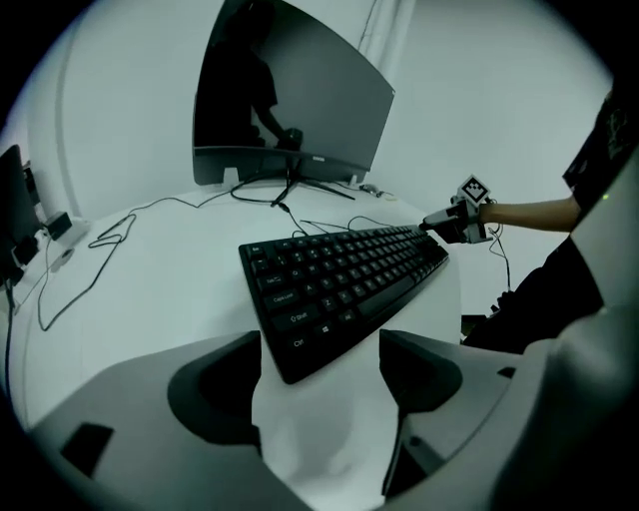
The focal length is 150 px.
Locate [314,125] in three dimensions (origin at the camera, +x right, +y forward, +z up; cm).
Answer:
(-2.3, 31.3, 33.5)

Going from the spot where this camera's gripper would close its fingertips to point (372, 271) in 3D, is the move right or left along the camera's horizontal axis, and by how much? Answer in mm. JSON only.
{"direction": "right", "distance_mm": 51}

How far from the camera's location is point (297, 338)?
112 millimetres

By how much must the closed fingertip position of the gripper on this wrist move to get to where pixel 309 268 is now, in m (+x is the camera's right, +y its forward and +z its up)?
(-0.020, 0.017, 0.043)

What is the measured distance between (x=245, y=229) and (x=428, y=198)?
101.7 centimetres

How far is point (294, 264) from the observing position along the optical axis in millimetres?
127

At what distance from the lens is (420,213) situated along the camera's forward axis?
0.773 metres

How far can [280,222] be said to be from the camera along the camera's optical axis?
0.931 ft

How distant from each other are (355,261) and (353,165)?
51.0cm

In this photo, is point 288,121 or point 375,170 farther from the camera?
point 375,170

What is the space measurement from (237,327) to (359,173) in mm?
856

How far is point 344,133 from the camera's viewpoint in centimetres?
39.0

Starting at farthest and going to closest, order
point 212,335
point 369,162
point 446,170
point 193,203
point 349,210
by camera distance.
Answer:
point 446,170 → point 369,162 → point 349,210 → point 193,203 → point 212,335

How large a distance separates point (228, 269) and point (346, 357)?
0.169 metres

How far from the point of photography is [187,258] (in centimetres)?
16.3

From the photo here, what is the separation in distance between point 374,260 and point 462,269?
37.7 cm

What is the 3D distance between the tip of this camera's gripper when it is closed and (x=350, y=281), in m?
0.044

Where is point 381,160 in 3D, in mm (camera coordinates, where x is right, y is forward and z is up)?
(387, 859, 636)

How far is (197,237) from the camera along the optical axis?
197 millimetres

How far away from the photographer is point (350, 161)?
48.7 cm

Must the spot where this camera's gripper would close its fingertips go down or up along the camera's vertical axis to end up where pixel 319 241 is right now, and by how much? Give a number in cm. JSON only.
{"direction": "up", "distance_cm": 7.0}

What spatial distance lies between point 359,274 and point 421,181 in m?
0.981

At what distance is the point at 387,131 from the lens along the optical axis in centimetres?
74.7

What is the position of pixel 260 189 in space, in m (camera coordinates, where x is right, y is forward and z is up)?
(-0.179, 0.392, 0.193)

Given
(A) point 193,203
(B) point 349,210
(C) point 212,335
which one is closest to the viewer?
(C) point 212,335

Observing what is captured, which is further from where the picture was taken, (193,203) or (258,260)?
(193,203)

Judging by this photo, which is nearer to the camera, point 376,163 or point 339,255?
point 339,255
